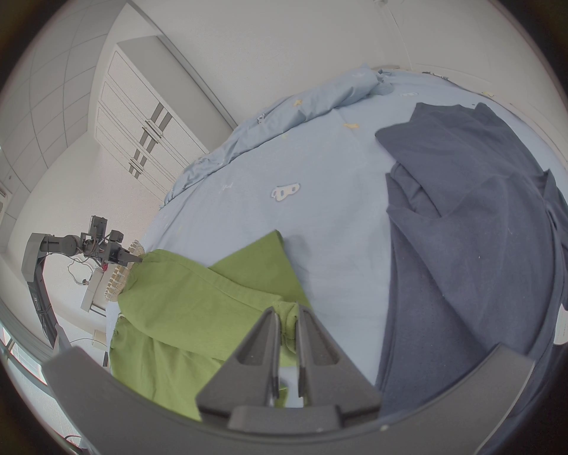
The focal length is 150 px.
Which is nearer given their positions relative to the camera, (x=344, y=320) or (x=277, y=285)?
(x=344, y=320)

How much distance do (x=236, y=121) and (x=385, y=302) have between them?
186.2cm

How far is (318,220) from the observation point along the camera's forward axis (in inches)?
6.46

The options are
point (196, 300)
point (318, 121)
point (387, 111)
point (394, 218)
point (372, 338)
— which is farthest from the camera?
point (318, 121)

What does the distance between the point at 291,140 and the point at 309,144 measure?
3.51 inches

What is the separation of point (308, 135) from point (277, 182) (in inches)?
6.75

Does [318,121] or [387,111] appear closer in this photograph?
[387,111]

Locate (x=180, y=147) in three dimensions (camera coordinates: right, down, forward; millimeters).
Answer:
(-971, -761, 1186)

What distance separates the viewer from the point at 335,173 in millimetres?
195

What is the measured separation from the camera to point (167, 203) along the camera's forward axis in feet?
3.344

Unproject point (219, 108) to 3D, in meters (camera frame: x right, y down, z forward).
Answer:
(-0.667, -1.244, 1.285)

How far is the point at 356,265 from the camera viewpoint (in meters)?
0.116

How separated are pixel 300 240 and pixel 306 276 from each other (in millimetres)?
41

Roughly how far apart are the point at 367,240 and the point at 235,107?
69.81 inches

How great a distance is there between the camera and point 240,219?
0.250 metres

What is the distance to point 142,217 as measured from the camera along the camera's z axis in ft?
6.925

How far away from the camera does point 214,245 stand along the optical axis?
9.64 inches

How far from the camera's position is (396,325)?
7.2 cm

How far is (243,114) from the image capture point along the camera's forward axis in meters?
1.330

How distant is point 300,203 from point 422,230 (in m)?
0.139

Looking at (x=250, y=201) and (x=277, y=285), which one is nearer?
(x=277, y=285)

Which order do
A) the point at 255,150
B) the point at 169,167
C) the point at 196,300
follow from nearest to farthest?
the point at 196,300 < the point at 255,150 < the point at 169,167

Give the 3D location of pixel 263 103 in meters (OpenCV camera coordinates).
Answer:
(-0.187, -1.184, 1.206)
